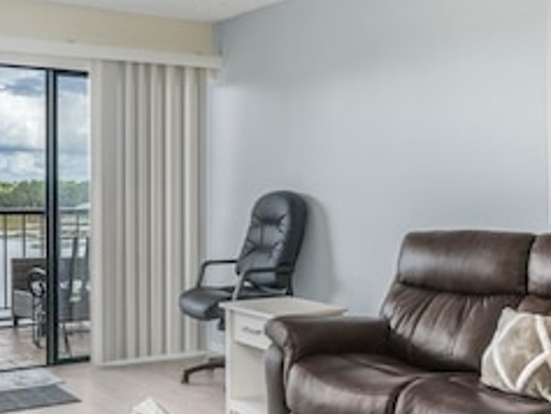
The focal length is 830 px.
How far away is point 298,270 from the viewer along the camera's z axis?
17.3 ft

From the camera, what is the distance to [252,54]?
18.9ft

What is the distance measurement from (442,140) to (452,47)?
1.56 feet

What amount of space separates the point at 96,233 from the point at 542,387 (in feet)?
11.5

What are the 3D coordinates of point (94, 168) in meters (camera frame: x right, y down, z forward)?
(-1.25, -0.26, 5.64)

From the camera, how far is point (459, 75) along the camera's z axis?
4.19 m

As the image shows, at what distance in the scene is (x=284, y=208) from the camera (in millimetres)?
5170

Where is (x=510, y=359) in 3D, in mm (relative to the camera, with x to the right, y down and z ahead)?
(849, 551, 3045)

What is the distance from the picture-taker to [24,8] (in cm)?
533

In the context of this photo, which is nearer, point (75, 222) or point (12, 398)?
point (12, 398)

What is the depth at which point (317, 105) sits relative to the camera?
5.15 metres

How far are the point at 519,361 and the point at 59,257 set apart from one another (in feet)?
12.0

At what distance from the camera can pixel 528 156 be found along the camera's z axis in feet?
12.6

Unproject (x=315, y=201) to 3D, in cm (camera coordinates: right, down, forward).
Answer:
(24, -4, 517)

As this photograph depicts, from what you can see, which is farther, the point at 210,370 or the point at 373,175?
the point at 210,370

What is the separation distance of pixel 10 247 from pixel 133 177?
199 centimetres

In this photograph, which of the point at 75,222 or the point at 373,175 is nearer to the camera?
the point at 373,175

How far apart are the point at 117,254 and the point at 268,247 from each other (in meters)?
1.17

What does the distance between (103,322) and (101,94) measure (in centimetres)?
157

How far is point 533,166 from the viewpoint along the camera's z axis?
12.6 feet

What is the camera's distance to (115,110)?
570cm
